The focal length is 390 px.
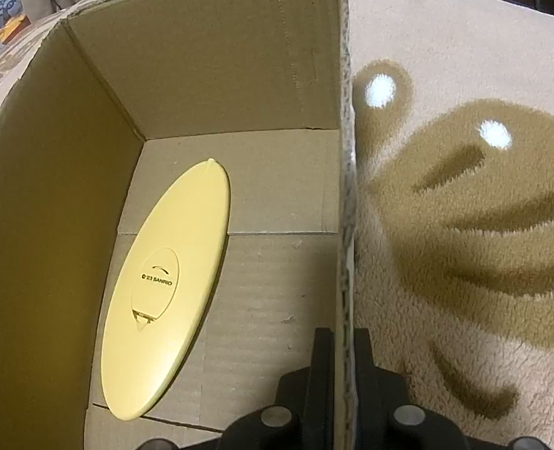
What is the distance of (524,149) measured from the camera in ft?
0.638

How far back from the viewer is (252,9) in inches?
6.00

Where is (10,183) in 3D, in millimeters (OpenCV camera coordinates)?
(-120, -19, 141)

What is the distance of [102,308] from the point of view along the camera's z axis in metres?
0.202

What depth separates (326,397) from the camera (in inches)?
3.19

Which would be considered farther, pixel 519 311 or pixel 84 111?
pixel 84 111

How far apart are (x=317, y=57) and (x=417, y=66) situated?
11.0cm

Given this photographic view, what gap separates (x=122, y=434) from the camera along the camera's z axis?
16.7cm

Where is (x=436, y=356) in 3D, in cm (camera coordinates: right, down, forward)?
(7.0, 5.9, 15.5)

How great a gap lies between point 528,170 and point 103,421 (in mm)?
276

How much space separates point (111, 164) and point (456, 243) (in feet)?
0.647

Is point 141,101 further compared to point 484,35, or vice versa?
point 484,35

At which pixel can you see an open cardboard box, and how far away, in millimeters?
(228,44), 172 millimeters

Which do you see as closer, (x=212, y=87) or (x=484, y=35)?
(x=212, y=87)

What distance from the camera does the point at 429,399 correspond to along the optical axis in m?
0.147

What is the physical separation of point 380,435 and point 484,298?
0.122 meters

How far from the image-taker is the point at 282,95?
0.200 metres

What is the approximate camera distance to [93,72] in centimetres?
18.8
